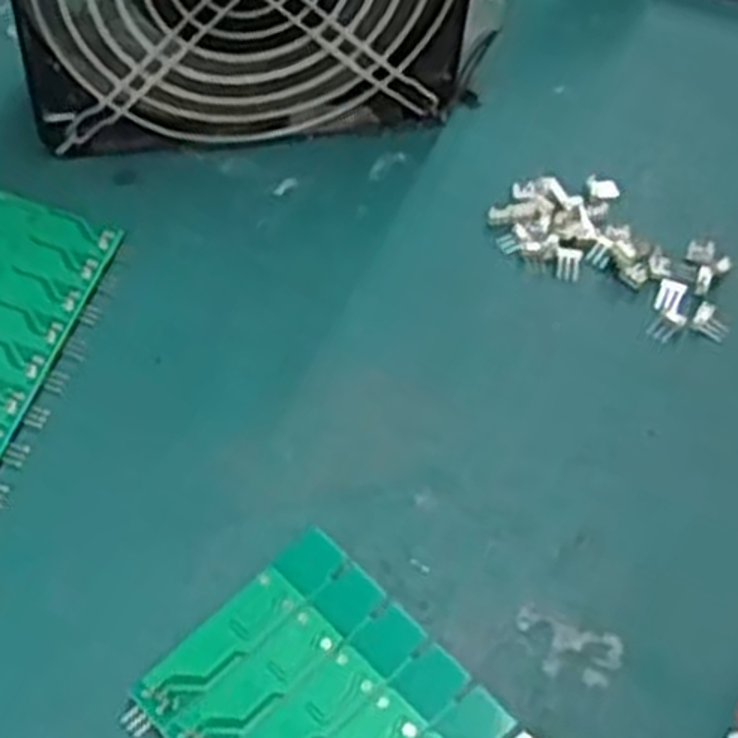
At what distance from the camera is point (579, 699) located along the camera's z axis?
0.300 m

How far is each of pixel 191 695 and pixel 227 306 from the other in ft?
0.435

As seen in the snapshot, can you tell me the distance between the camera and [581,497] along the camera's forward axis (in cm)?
33.6

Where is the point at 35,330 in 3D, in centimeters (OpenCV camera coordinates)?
(-10.3, -1.2, 34.8)

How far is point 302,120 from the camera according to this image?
412 millimetres

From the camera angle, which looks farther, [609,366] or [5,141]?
[5,141]

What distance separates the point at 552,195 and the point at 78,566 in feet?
0.655

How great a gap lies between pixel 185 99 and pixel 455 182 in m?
0.098

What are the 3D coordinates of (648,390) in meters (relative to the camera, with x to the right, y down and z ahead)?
(0.082, 0.006, 0.360)

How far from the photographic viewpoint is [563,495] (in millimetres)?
335

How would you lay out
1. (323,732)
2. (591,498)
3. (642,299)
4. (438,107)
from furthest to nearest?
(438,107)
(642,299)
(591,498)
(323,732)

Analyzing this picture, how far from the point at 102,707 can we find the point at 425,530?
9.8 centimetres

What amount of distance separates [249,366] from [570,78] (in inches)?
7.17

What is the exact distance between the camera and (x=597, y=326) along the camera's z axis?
37.4 centimetres

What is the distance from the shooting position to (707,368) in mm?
368

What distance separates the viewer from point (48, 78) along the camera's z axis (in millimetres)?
378

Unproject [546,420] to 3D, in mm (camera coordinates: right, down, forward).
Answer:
(51, 15, 350)

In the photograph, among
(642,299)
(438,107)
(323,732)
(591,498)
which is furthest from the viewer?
(438,107)

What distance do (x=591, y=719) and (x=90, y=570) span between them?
13.3 cm

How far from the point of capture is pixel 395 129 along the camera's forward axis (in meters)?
0.424

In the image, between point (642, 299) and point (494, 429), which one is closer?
point (494, 429)

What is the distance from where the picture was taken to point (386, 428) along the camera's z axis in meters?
0.344

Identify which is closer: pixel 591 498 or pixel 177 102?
pixel 591 498
